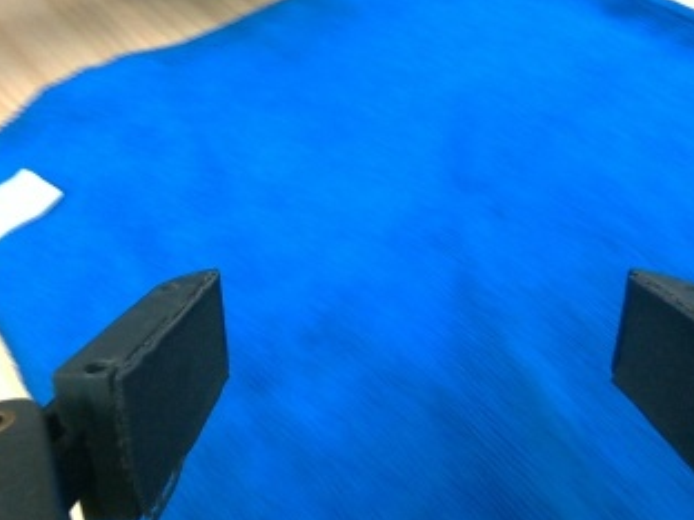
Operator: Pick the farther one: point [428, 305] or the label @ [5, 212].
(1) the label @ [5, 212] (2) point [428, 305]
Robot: 1
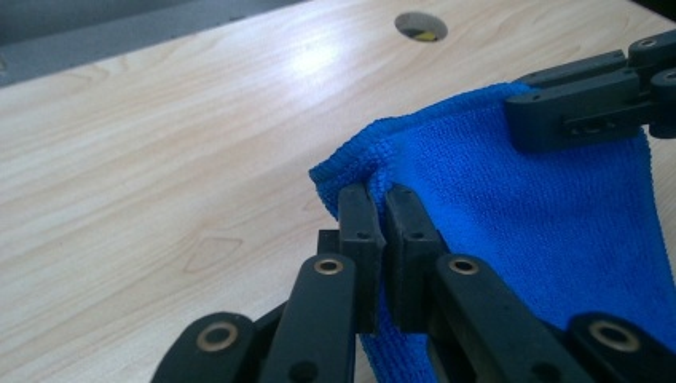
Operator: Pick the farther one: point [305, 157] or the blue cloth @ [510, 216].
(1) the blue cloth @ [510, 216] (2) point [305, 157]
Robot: 2
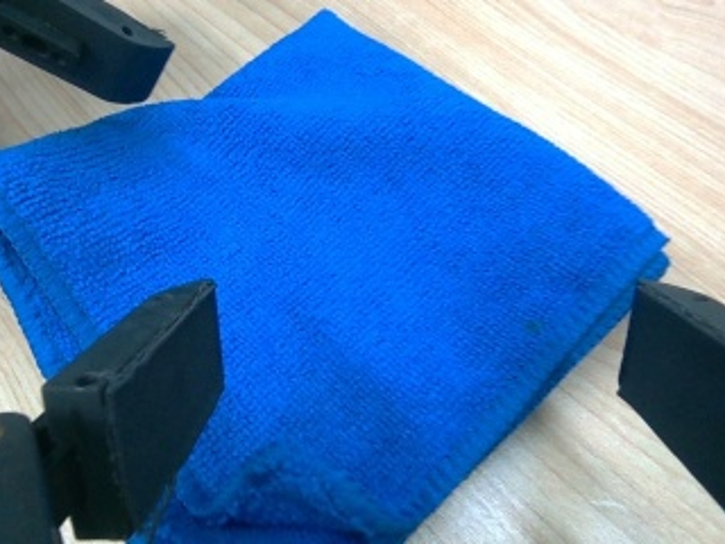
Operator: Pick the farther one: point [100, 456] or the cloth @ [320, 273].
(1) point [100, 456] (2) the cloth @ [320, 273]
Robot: 2
